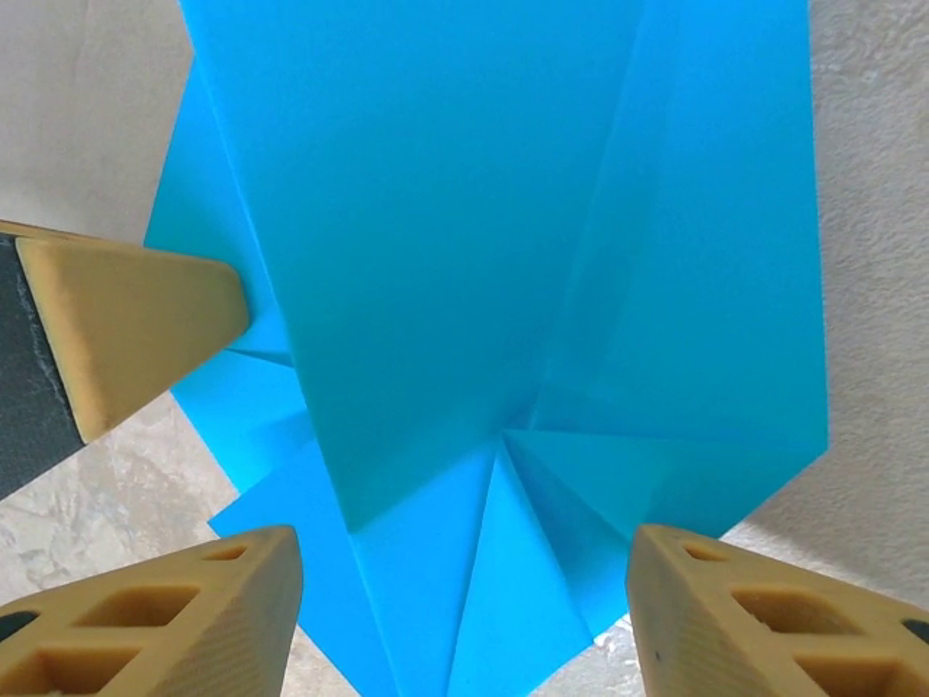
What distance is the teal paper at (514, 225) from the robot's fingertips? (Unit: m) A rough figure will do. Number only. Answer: 0.05
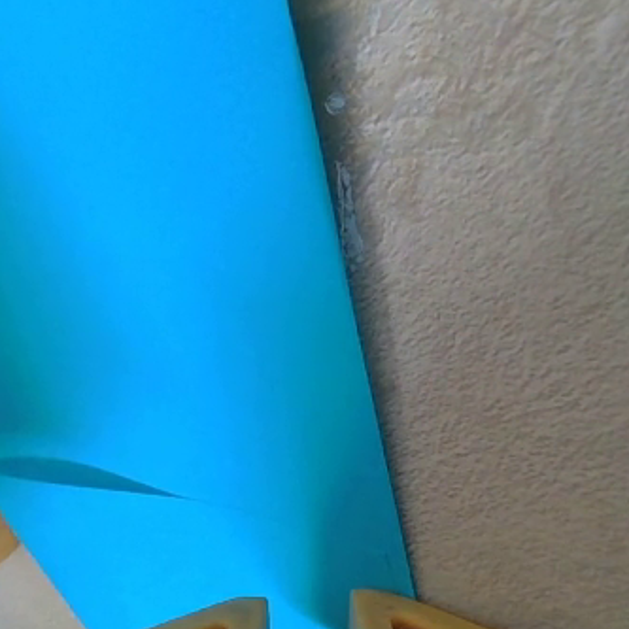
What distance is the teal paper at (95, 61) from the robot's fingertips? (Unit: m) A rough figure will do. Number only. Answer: 0.08
